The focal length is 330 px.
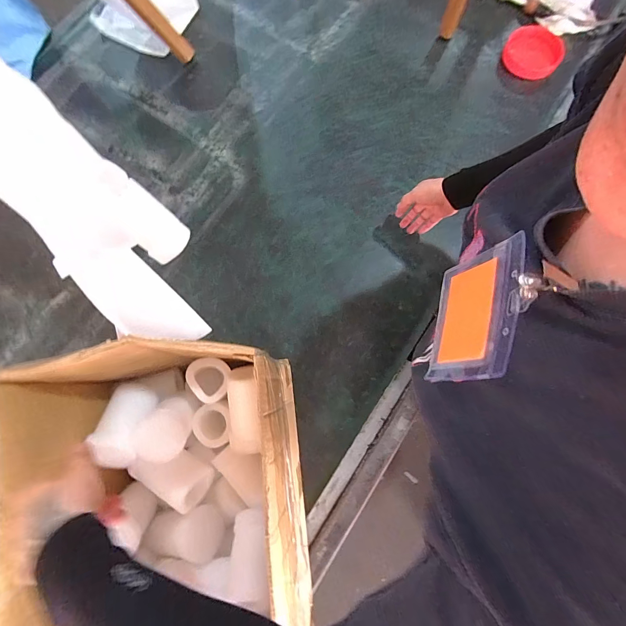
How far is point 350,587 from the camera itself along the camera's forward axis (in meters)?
1.14

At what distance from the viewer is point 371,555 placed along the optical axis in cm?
121.8

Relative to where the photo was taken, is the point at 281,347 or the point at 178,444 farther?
the point at 281,347

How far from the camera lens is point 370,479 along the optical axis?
634mm

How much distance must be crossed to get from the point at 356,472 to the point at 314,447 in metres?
0.09

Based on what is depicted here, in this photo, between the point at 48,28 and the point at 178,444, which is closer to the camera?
the point at 178,444

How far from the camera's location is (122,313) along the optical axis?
22.37 inches

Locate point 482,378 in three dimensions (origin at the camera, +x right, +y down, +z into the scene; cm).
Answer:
(10.8, 4.2, 20.8)

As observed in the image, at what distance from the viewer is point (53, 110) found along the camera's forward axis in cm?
37.6

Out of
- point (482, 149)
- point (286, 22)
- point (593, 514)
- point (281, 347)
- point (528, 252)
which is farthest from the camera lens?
point (286, 22)

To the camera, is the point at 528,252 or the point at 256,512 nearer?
the point at 528,252

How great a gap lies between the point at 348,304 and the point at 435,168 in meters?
0.39

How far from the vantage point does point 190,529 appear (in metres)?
0.46

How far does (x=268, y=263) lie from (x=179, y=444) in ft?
1.38

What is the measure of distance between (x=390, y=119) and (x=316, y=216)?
0.32 m

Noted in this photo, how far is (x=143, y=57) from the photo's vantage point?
0.84 m

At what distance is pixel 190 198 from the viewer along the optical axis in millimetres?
771

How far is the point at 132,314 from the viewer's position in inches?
22.95

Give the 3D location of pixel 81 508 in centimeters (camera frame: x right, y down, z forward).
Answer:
(-19.2, 16.2, 27.0)

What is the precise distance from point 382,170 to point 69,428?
30.65 inches

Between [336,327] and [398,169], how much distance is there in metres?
0.41

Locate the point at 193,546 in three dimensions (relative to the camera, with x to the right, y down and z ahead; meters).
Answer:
(-0.164, 0.322, 0.450)

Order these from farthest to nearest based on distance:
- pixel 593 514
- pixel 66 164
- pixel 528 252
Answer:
pixel 66 164 → pixel 528 252 → pixel 593 514
